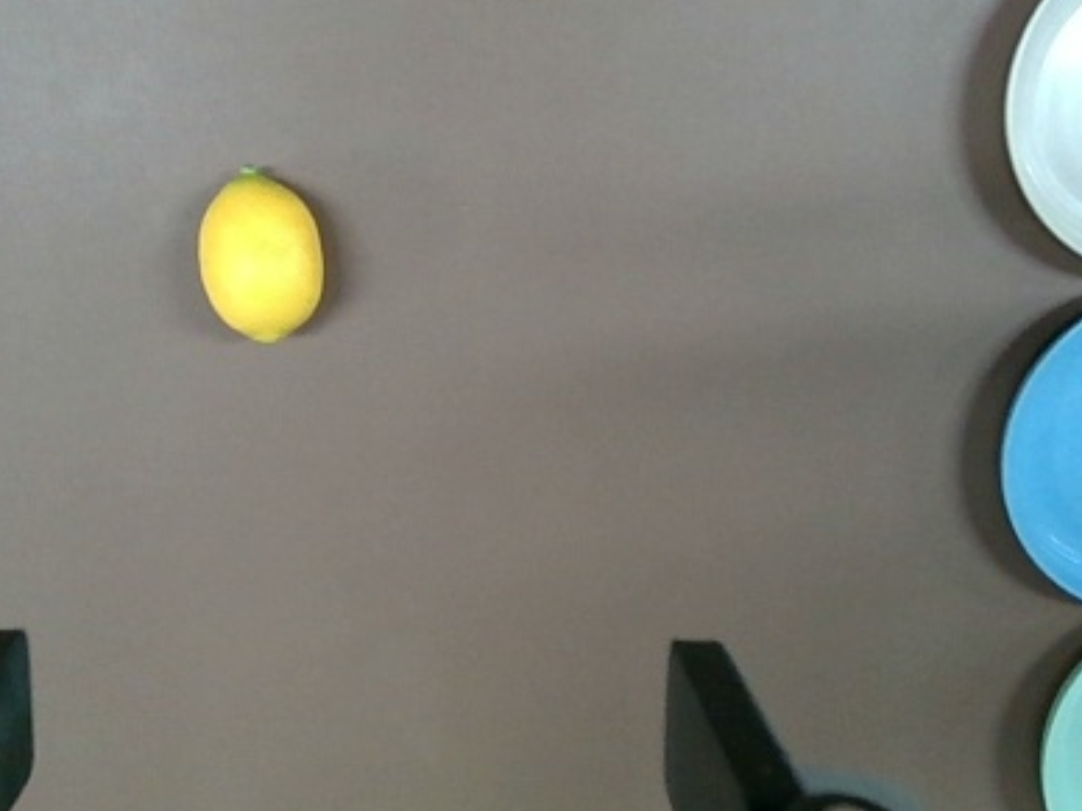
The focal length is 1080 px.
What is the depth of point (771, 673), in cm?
63.3
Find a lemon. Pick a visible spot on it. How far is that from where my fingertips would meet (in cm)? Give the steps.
Where the fingertips would meet: pixel (350, 693), depth ≈ 16.4 cm
Lemon: pixel (257, 229), depth ≈ 54.2 cm
Forward = object depth − fingertip depth = 54.2 − 16.4 = 37.8 cm
Right of the fingertips ≈ -7.0 cm
Down from the fingertips ≈ -9.0 cm
Straight-line distance = √(forward² + right² + down²) = √(37.8² + (-7.0)² + (-9.0)²) = 39.5 cm
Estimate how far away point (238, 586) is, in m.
0.615
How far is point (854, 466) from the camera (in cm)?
61.6
